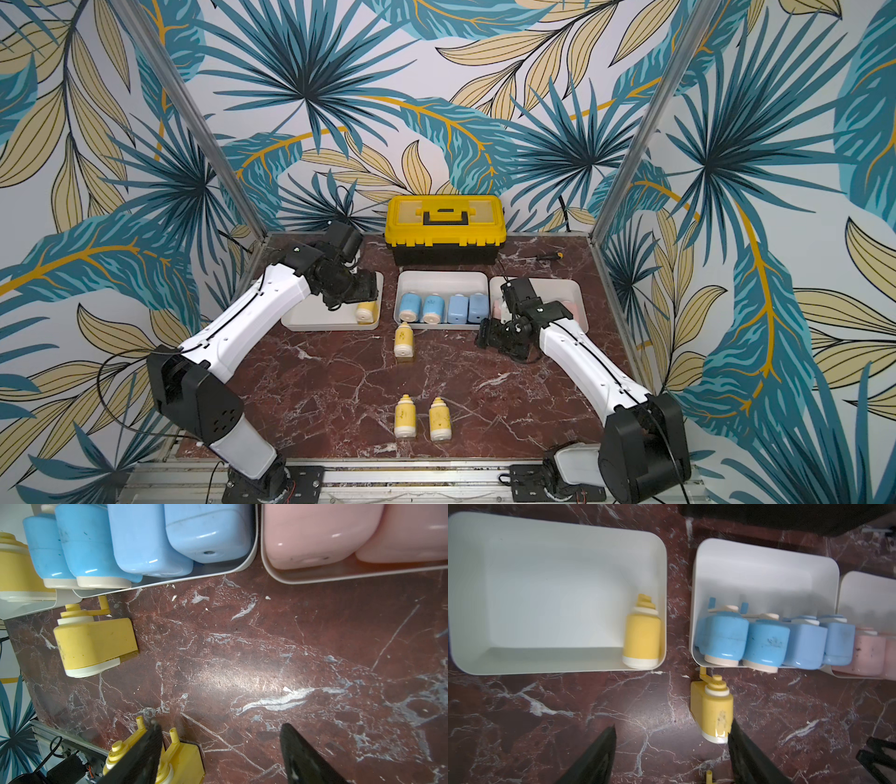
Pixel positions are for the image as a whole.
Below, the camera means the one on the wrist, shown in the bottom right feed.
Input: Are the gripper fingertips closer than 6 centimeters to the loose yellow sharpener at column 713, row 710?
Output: No
